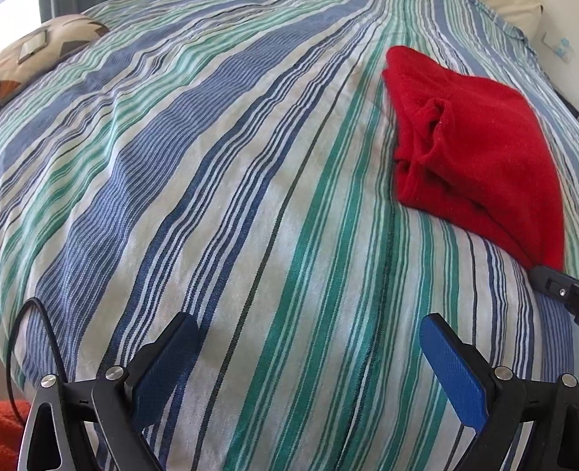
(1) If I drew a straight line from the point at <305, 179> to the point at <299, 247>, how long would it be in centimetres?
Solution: 4.7 centimetres
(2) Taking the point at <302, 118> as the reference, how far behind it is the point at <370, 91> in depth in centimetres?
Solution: 4.0 centimetres
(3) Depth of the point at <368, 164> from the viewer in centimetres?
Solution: 17.7 centimetres
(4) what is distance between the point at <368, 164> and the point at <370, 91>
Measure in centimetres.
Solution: 11.4 centimetres
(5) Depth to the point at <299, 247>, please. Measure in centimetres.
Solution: 13.8 centimetres
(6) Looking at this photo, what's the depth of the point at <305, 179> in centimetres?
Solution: 16.2 centimetres
